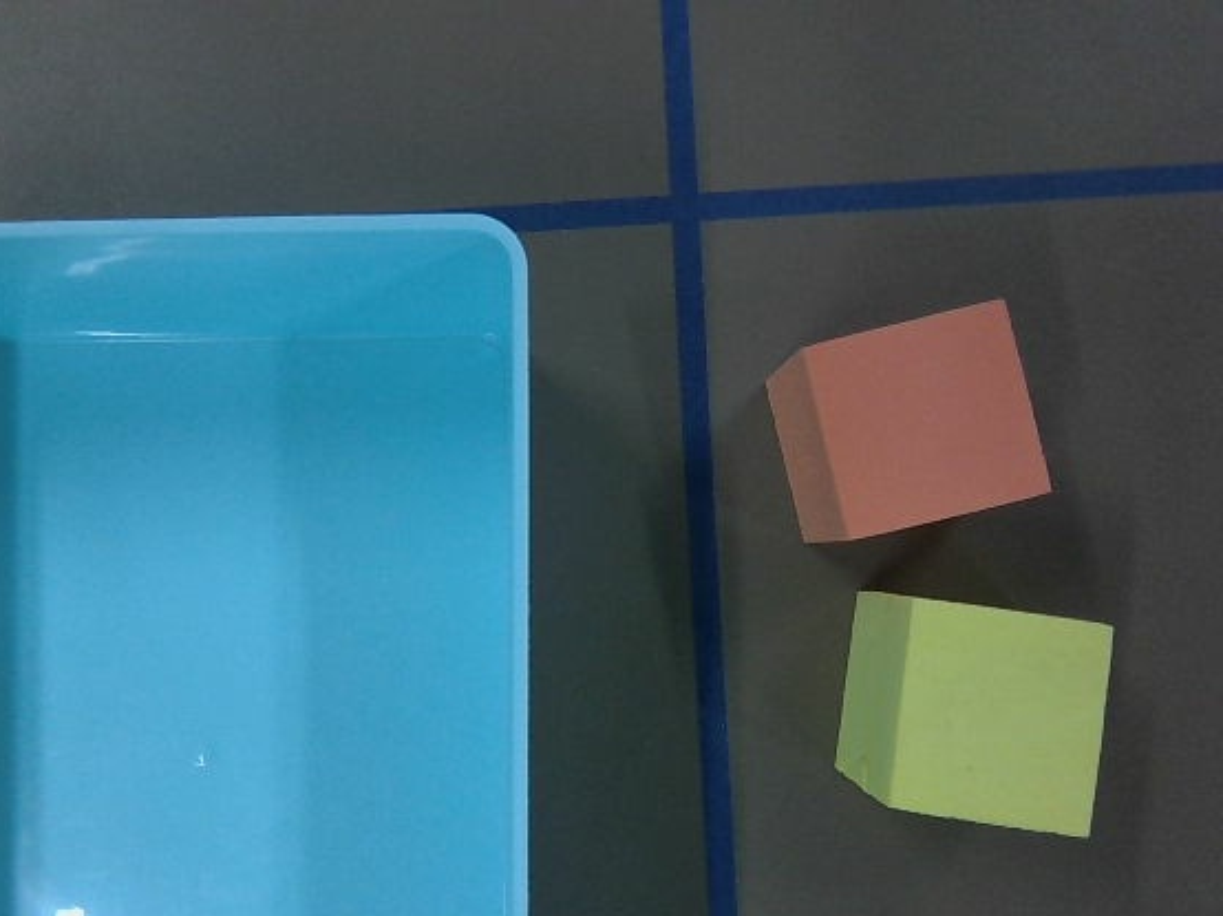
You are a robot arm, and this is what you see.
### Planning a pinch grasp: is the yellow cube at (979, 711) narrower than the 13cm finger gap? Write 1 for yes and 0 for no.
1

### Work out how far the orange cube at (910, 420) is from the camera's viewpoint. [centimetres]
30.8

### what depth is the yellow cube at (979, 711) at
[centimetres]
30.6

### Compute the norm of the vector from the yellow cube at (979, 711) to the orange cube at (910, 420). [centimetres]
9.0

